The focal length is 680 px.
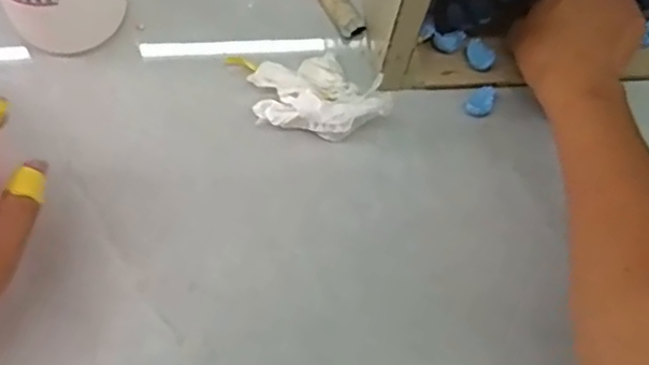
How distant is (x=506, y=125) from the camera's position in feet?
1.78

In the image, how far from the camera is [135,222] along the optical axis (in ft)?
1.60

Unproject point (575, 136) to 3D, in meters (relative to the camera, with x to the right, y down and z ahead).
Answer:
(0.170, -0.031, 0.460)

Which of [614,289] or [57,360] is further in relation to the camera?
[57,360]

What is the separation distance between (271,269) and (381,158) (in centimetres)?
12.4

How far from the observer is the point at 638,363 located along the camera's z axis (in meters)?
0.36

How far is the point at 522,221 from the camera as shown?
514 mm

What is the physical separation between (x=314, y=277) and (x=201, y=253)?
8.4cm

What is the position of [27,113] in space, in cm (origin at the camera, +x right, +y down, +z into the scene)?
(-22.6, -5.3, 51.6)

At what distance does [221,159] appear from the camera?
1.697 feet

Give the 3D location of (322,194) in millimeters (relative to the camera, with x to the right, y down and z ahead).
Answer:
(-1, 9, 520)

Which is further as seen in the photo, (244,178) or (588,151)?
(244,178)

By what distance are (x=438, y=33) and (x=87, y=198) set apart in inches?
12.06

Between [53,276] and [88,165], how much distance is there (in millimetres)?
89

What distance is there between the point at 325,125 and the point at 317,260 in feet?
0.34

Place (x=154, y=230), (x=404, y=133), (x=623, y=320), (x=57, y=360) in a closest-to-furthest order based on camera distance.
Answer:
(x=623, y=320)
(x=57, y=360)
(x=154, y=230)
(x=404, y=133)

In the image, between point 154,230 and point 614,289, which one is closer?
point 614,289

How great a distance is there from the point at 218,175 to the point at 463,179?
18.9 centimetres

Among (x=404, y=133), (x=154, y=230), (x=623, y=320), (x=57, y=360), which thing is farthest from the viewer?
(x=404, y=133)

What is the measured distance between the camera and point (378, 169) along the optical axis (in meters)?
0.53

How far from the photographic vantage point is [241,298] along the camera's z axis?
482 millimetres

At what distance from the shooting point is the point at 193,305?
1.551ft

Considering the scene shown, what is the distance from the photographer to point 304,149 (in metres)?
0.53
